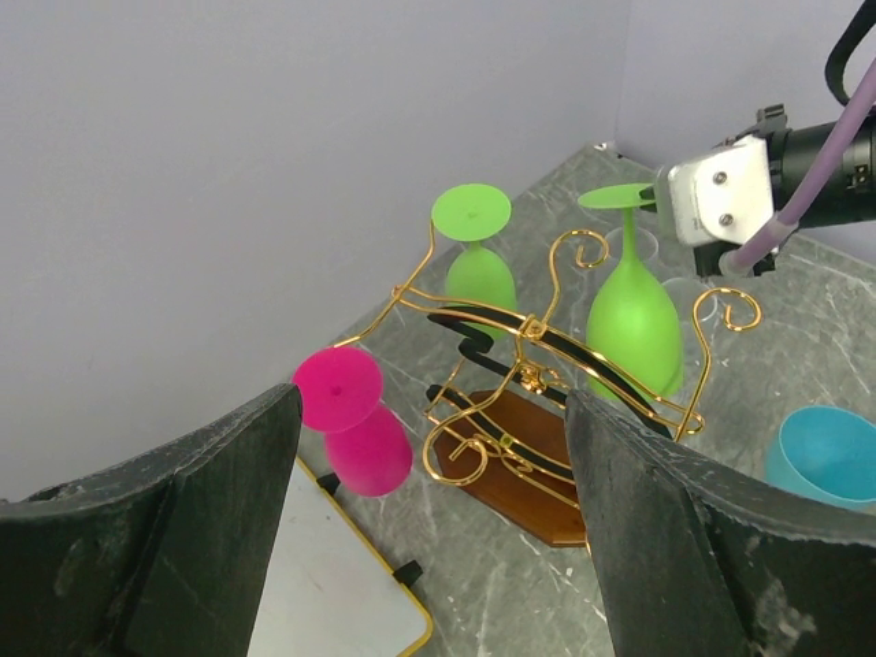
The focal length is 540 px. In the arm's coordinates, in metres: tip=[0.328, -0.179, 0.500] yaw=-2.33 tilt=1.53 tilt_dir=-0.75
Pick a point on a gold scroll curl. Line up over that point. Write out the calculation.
Gold scroll curl: at (534, 375)
Going straight down, the gripper lands at: (520, 647)
Offset right in the picture: about 0.036 m
Offset up in the picture: about 0.179 m
Picture right, in the arm's axes = (cos(yaw), sin(yaw)) = (cos(-2.33), sin(-2.33)) = (-0.688, -0.725)
Picture up, in the arm's axes = (-sin(yaw), cos(yaw)) = (0.725, -0.688)
Move = offset right * picture right + offset up * picture up = 0.036 * (-0.688, -0.725) + 0.179 * (0.725, -0.688) = (0.105, -0.149) m
New position = tip + move = (0.328, -0.179) + (0.105, -0.149) = (0.433, -0.328) m
Distance to move = sqrt(0.105^2 + (-0.149)^2) = 0.182 m
Lined up already (within 0.02 m)? 0.182 >= 0.02, so no
